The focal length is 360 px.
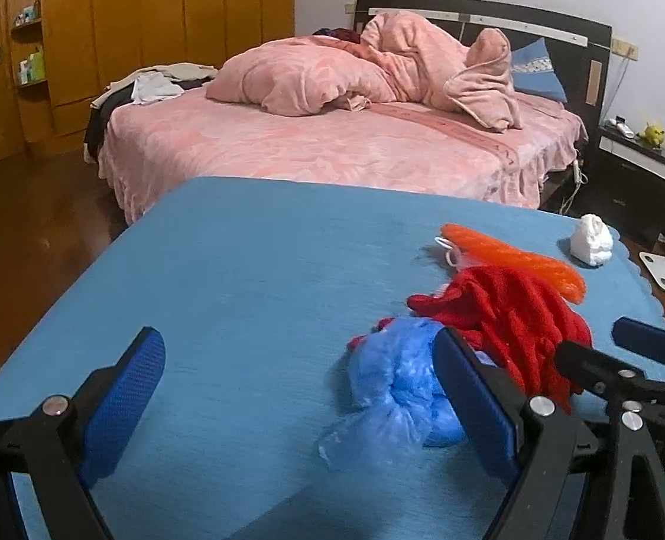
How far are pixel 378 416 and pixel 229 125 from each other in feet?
2.68

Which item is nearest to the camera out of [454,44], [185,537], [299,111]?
[185,537]

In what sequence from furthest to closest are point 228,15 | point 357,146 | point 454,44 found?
point 228,15 > point 454,44 > point 357,146

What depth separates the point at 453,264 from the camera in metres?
0.30

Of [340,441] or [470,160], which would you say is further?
[470,160]

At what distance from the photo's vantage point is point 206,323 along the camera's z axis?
24.8cm

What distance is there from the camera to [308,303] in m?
0.27

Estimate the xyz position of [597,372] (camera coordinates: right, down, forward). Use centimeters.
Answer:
(11.7, 4.8, 12.4)

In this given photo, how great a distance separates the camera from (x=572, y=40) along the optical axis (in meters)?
1.40

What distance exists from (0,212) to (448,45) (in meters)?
2.38

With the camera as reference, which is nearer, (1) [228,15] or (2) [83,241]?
(2) [83,241]

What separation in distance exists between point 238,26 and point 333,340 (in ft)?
10.95

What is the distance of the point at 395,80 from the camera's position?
3.636 ft

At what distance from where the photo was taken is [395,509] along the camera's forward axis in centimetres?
15.0

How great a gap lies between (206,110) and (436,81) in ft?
2.40

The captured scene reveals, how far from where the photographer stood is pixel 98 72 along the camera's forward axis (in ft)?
6.59

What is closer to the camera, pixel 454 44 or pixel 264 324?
pixel 264 324

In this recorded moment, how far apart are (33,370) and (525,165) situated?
3.703 ft

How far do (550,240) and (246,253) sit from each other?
1.088 ft

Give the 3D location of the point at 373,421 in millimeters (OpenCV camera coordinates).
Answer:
(21, 76, 171)

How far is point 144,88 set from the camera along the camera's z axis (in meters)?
1.16

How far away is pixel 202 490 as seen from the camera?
0.496ft

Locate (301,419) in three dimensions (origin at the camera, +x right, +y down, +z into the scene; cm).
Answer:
(-1.6, 8.5, 19.3)
